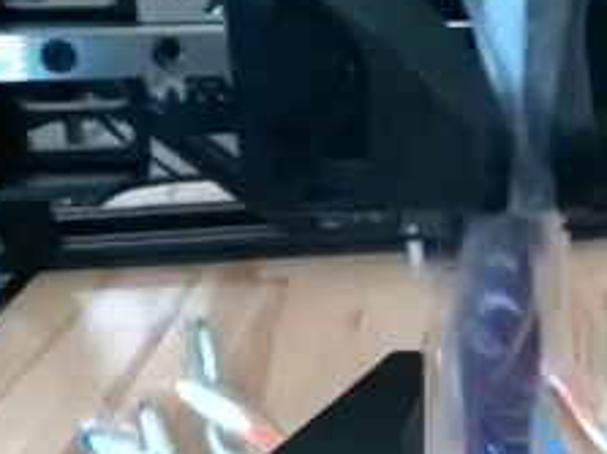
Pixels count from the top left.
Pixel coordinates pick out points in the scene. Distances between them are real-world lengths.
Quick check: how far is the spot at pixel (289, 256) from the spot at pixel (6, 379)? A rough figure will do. 211 mm
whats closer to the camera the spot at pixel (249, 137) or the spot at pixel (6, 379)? the spot at pixel (249, 137)
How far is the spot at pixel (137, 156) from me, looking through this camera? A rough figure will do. 194 mm
